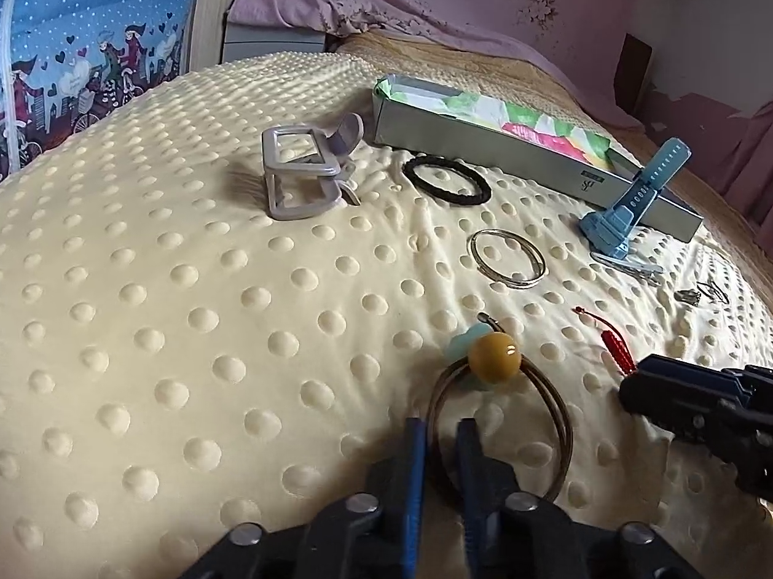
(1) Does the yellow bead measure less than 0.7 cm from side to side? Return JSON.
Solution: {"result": false}
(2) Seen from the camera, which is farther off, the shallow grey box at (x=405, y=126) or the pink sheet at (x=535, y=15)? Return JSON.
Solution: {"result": "pink sheet"}
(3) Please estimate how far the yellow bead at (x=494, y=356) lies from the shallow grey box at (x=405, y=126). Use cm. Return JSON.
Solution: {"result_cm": 20.8}
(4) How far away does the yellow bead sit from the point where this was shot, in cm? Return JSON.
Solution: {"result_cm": 12.4}
